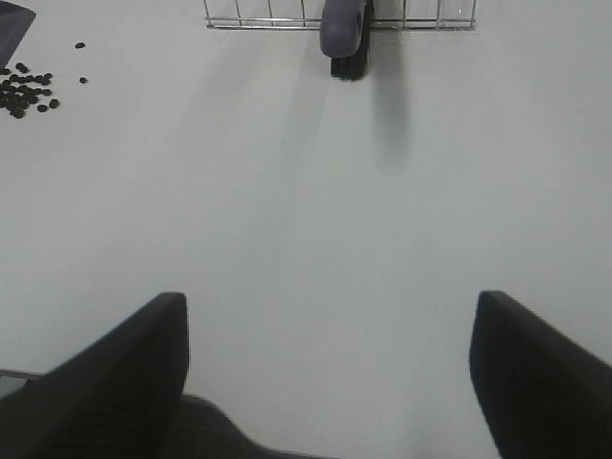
Is the brush handle @ (341, 28) still farther away than 49cm along the line the tool tip is pointing? (yes/no) no
Work out whether, in its camera frame, the gripper shifts up or down to point straight at the brush handle @ (341, 28). Answer in a sentence. Nudge it up.
How far apart sideways are the gripper tips and the brush handle @ (341, 28), and in what direction? Tell me briefly. 1.4cm right, approximately.
